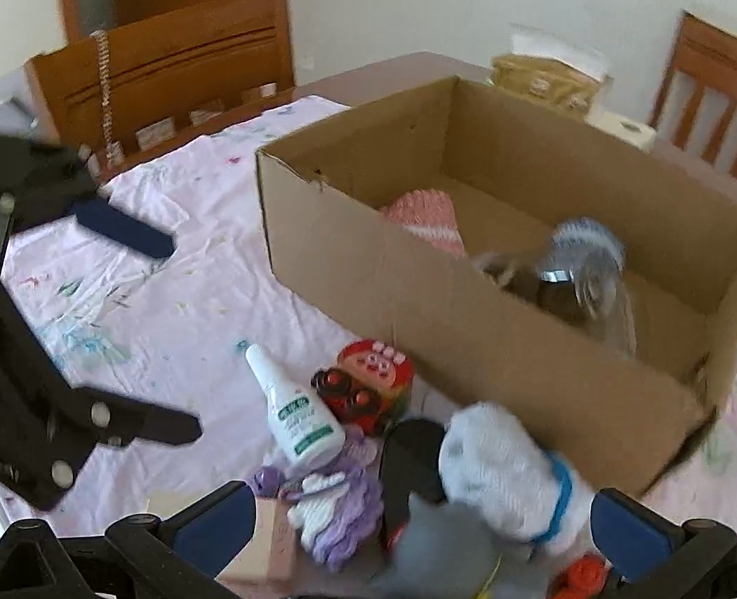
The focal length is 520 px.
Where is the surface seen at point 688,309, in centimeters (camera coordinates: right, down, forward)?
(25.7, 0.1, 36.8)

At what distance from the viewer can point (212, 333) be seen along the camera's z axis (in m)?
0.34

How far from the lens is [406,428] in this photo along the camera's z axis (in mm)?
278

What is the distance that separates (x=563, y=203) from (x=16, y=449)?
0.41 metres

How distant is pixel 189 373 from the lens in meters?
0.32

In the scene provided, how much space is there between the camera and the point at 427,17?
1512 millimetres

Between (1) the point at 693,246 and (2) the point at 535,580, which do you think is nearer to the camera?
(2) the point at 535,580

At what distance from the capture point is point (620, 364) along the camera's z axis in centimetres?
19.5

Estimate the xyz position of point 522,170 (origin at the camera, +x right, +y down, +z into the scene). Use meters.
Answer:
(0.129, -0.113, 0.429)

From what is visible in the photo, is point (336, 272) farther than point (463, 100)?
No

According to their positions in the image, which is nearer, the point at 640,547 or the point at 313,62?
the point at 640,547

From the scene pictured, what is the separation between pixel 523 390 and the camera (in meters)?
0.25

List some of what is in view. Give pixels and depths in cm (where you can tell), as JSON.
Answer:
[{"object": "open cardboard box", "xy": [513, 345], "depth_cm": 23.4}, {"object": "clear jar", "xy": [604, 299]}, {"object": "tissue box", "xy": [549, 81], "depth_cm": 54.2}]

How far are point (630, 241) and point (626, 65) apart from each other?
106.2cm

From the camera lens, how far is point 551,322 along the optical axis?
0.21 metres

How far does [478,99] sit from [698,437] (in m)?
0.33

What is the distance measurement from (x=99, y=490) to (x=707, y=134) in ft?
4.47

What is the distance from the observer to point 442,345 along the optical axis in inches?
10.89
